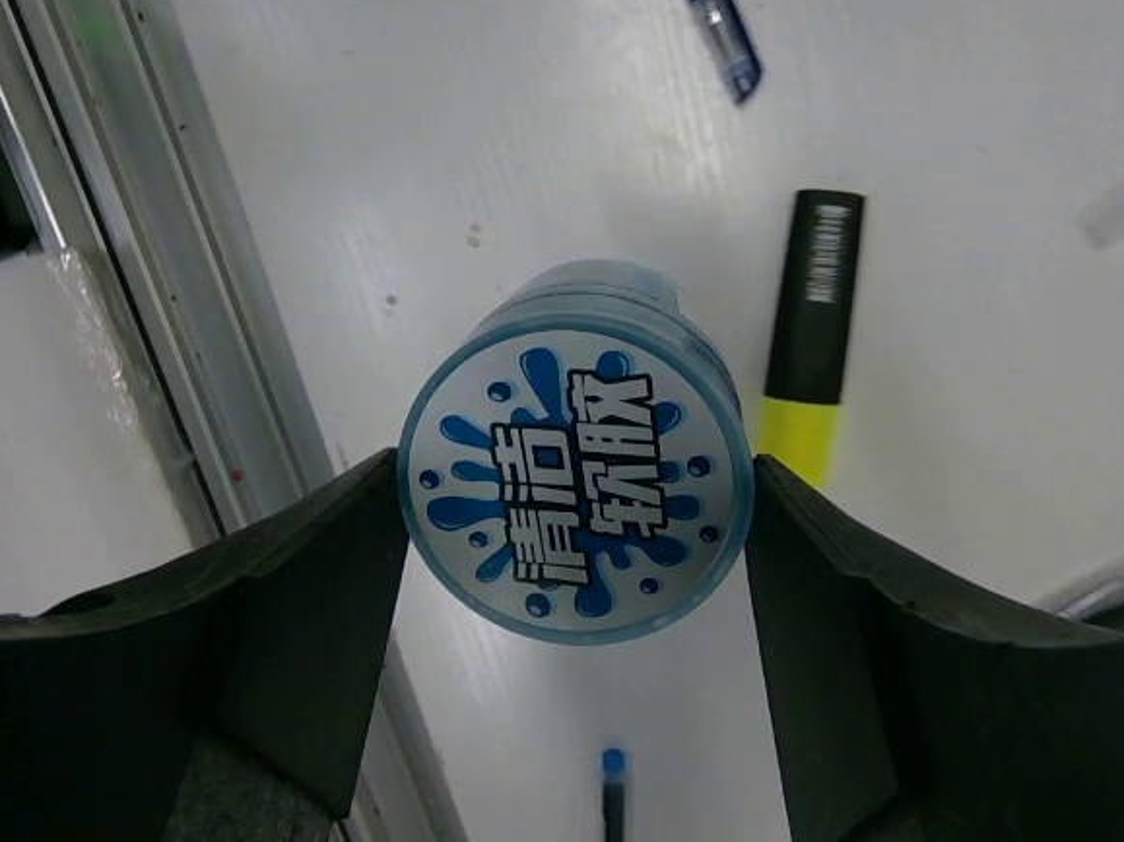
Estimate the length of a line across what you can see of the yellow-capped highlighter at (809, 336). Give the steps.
Actual size: about 2.6 cm
Edge pixels: (772, 332), (847, 342)
Size in pixels = sqrt((847 - 772)^2 + (342 - 332)^2) = 76 px
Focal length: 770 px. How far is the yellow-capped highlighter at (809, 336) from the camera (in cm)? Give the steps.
Depth = focal length * actual size / size in pixels = 770 * 2.6 / 76 = 26.3 cm
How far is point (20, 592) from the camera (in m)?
0.320
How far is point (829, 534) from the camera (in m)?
0.099
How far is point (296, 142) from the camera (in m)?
0.280
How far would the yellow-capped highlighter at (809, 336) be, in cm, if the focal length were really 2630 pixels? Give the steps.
Depth = focal length * actual size / size in pixels = 2630 * 2.6 / 76 = 90.0 cm
